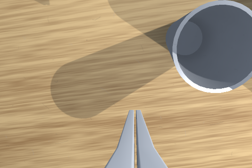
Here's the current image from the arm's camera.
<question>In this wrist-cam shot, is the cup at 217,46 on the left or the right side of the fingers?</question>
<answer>Looks like right.</answer>
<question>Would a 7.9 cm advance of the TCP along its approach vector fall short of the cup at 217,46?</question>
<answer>yes</answer>
